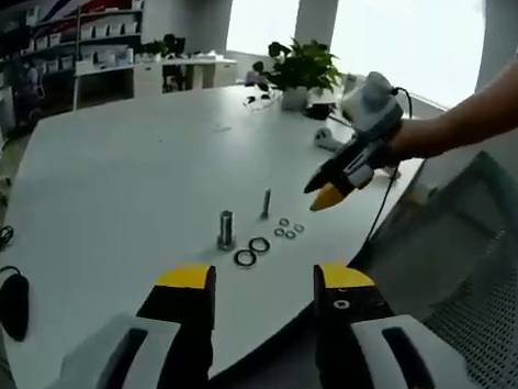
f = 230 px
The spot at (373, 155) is 190 millimeters above the table.
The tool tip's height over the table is 194 millimeters.
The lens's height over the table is 298 millimeters.
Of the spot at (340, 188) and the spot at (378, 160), the spot at (378, 160) is higher.
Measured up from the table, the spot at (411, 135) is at 227 millimeters.
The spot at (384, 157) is 190 millimeters above the table.
